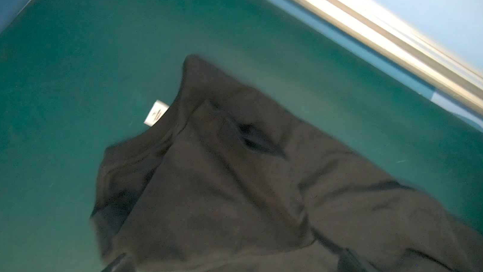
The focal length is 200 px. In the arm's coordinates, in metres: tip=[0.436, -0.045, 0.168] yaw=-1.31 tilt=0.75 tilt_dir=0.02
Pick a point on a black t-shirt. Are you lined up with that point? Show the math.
Black t-shirt: at (234, 198)
Where the gripper would land if it went straight down: (204, 214)
Offset right in the image ≈ 0.035 m
Offset up in the image ≈ 0.019 m
Image right, in the arm's axes = (cos(yaw), sin(yaw)) = (cos(-1.31), sin(-1.31)) = (0.258, -0.966)
Image up, in the arm's axes = (-sin(yaw), cos(yaw)) = (0.966, 0.258)
Move = offset right × image right + offset up × image up = 0.035 × (0.258, -0.966) + 0.019 × (0.966, 0.258) = (0.027, -0.029) m
New position = tip + move = (0.436, -0.045) + (0.027, -0.029) = (0.463, -0.074) m
Distance to move = √(0.027² + (-0.029)²) = 0.040 m
Lined up (within 0.02 m)? 0.040 ≥ 0.02, so no
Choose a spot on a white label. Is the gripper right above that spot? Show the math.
White label: at (158, 109)
Where the gripper would land if it went straight down: (204, 214)
Offset right in the image ≈ -0.063 m
Offset up in the image ≈ 0.121 m
Image right, in the arm's axes = (cos(yaw), sin(yaw)) = (cos(-1.31), sin(-1.31)) = (0.258, -0.966)
Image up, in the arm's axes = (-sin(yaw), cos(yaw)) = (0.966, 0.258)
Move = offset right × image right + offset up × image up = -0.063 × (0.258, -0.966) + 0.121 × (0.966, 0.258) = (0.101, 0.092) m
New position = tip + move = (0.436, -0.045) + (0.101, 0.092) = (0.537, 0.047) m
Distance to move = √(0.101² + 0.092²) = 0.137 m
Lined up (within 0.02 m)? 0.137 ≥ 0.02, so no
